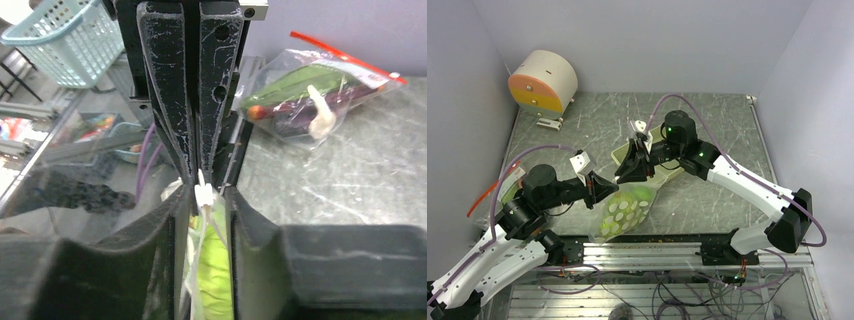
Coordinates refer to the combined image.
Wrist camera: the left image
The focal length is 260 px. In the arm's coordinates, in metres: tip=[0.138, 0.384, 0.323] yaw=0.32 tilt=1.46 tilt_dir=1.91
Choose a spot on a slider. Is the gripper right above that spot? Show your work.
Slider: pixel (204, 194)
Spot straight below the gripper: (217, 197)
Error right in the image ≈ -0.009 m
Error up in the image ≈ 0.003 m
Image right, in the arm's axes = (cos(yaw), sin(yaw)) = (cos(0.32), sin(0.32)) = (0.949, 0.315)
Image up, in the arm's axes = (-sin(yaw), cos(yaw)) = (-0.315, 0.949)
Move = error right · image right + error up · image up = -0.009 · (0.949, 0.315) + 0.003 · (-0.315, 0.949) = (-0.009, 0.000) m
Goal = tip + move = (0.138, 0.384) + (-0.009, 0.000) = (0.129, 0.384) m
Length of the move = √((-0.009)² + 0.000²) = 0.009 m
Lined up (within 0.02 m)? 0.009 < 0.02, so yes
